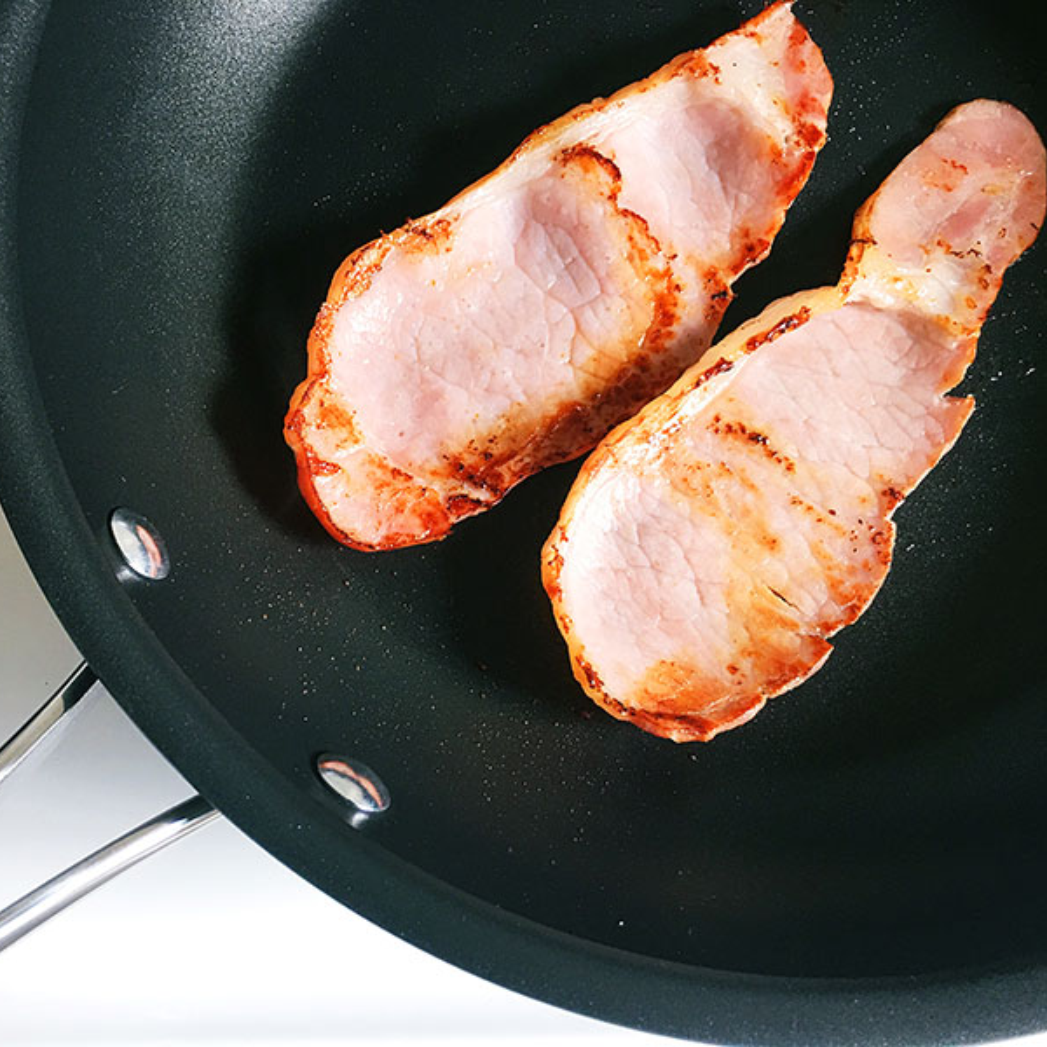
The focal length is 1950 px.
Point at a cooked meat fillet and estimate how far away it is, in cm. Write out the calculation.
Position in the image: (789, 452)
Edge pixels: (606, 704), (1030, 128)
Apparent size = sqrt((1030 - 606)^2 + (704 - 128)^2) = 715 px
Physical size: about 15.0 cm
Depth = focal length * physical size / apparent size = 1950 * 15.0 / 715 = 40.9 cm
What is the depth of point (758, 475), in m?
0.41
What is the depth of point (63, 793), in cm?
39.6
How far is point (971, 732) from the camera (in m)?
0.41
